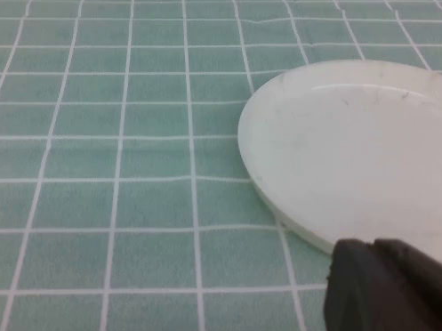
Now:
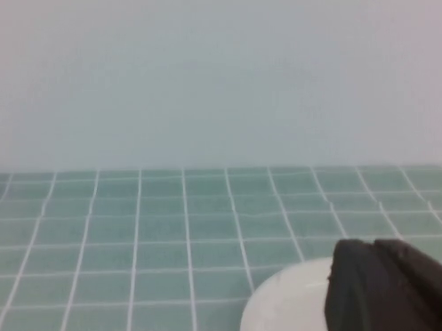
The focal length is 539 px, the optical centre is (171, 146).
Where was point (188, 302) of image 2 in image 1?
[185, 103]
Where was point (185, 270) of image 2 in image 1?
[182, 73]
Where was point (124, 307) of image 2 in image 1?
[117, 106]
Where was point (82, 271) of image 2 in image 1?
[71, 72]
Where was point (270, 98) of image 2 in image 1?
out of view
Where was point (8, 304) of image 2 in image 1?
out of view
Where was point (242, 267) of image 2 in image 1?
[243, 72]
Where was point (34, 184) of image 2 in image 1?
out of view
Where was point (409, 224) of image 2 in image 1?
[425, 33]
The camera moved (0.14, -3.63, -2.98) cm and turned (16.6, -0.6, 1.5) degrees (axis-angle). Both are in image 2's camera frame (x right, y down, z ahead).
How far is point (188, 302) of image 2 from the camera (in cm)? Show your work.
Same point in image 1: (185, 103)
Lens distortion: small
Corrected for the turn = (185, 103) rotated by (-16.6, 0.6, -1.5) degrees = (192, 261)
Disparity in y = 261 − 302 = -41 px
Pixels from centre = 261 − 146 = 115 px
Depth = (focal length × move down − pixels from centre × move ahead) / disparity = (539 × (-3.63) − 115 × (-2.98)) / (-41) = (-1956.57 − (-342.7)) / (-41) = -1613.87 / (-41) = 39.4 cm
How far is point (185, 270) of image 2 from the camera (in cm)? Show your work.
Same point in image 1: (182, 73)
Lens distortion: small
Corrected for the turn = (182, 73) rotated by (-16.6, 0.6, -1.5) degrees = (188, 230)
Disparity in y = 230 − 270 = -40 px
Pixels from centre = 230 − 146 = 84 px
Depth = (focal length × move down − pixels from centre × move ahead) / disparity = (539 × (-3.63) − 84 × (-2.98)) / (-40) = (-1956.57 − (-250.32)) / (-40) = -1706.25 / (-40) = 42.7 cm
